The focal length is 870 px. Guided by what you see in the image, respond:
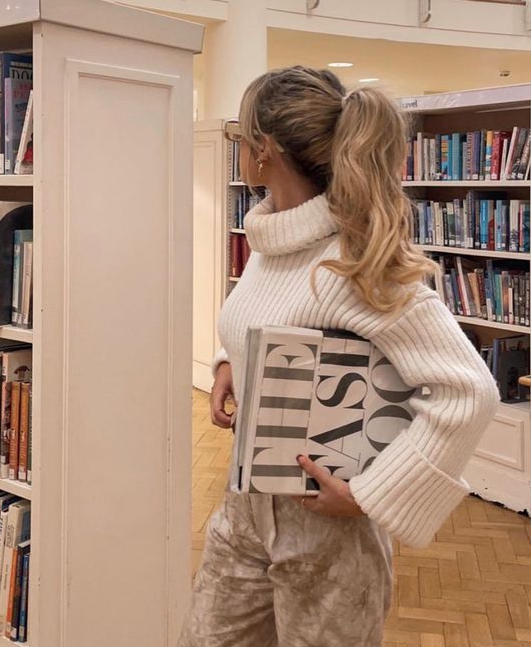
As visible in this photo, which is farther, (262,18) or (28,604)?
(262,18)

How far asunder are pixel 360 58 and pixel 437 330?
8.80m

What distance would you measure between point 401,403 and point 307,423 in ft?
0.58

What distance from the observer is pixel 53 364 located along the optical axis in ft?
6.62

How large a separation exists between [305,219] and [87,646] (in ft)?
4.16

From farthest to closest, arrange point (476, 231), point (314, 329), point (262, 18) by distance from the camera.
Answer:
point (262, 18)
point (476, 231)
point (314, 329)

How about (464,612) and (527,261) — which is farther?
(527,261)

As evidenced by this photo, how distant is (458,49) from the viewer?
363 inches

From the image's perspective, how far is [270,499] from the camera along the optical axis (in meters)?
1.59

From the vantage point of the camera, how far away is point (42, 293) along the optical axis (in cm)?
198

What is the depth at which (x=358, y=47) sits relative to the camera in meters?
9.04

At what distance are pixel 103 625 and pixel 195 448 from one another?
3.31 metres

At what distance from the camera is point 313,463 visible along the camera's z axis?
4.90 feet

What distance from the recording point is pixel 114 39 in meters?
2.08

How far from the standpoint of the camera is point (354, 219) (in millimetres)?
1504

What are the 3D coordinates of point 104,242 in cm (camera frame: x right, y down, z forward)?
(-39, -20, 211)

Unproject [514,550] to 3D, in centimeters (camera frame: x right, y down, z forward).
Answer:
(112, 102, 388)

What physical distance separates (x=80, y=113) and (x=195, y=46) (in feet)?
1.41

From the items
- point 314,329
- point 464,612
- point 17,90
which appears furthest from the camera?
point 464,612

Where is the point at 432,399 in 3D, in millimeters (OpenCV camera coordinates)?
(284, 129, 1472)

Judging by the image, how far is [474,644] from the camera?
3056mm

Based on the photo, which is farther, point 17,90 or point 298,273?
point 17,90

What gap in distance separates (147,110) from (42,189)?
0.39m
